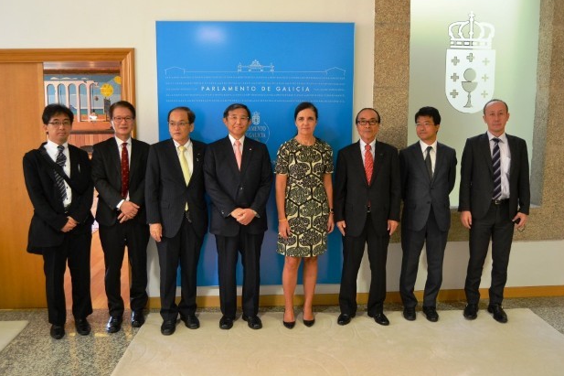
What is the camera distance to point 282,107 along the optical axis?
3.60 meters

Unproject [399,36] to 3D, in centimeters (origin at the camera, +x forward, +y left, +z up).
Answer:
(358, -98, 127)

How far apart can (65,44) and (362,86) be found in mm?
2457

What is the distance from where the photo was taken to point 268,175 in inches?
127

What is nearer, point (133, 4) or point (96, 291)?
point (133, 4)

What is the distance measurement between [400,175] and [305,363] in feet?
5.22

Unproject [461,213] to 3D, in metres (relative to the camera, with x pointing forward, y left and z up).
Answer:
(3.44, -1.44, -0.21)

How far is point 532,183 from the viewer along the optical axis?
400 cm

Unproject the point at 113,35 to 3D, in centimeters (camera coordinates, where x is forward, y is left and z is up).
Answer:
(348, 136, 124)

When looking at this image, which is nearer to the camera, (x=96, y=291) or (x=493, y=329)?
(x=493, y=329)

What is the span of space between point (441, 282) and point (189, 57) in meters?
2.72

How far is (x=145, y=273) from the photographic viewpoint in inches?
134

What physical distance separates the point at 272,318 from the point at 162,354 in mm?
926

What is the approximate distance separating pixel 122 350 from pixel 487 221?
2.87 metres

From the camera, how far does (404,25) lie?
11.7 feet

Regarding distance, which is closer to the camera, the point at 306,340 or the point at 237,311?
the point at 306,340

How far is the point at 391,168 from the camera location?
10.6ft

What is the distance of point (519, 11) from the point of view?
158 inches

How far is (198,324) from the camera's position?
328 cm

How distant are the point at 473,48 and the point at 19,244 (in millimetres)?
4460

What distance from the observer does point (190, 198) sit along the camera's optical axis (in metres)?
3.14
